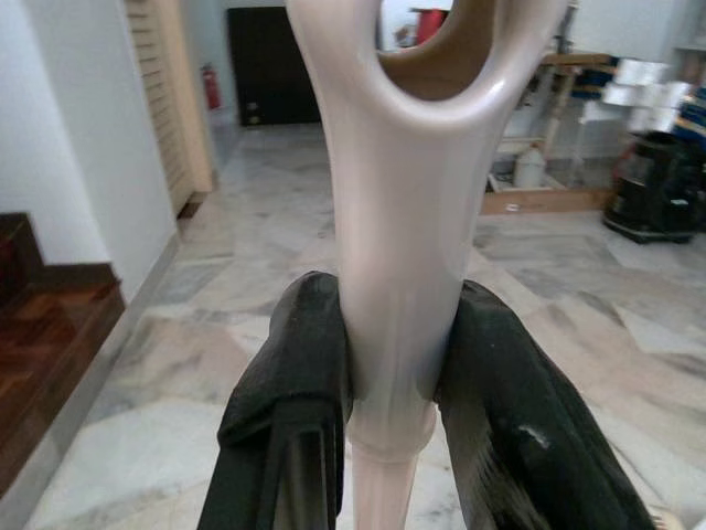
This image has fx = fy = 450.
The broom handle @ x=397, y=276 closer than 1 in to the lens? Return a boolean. false
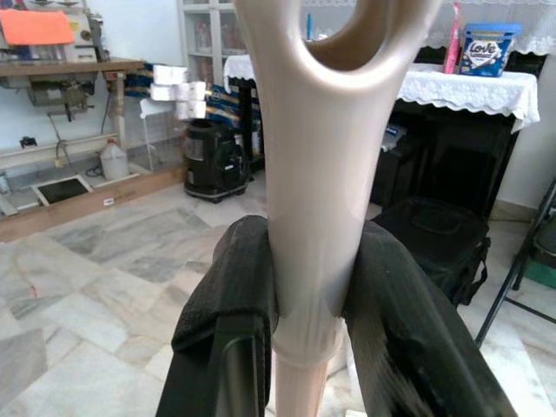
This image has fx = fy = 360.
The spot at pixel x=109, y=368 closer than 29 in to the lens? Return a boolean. false
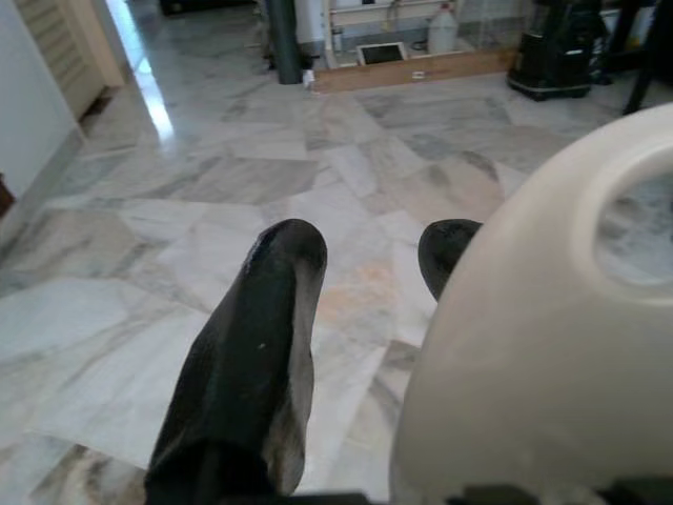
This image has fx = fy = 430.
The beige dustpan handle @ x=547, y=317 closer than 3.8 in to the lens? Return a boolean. true
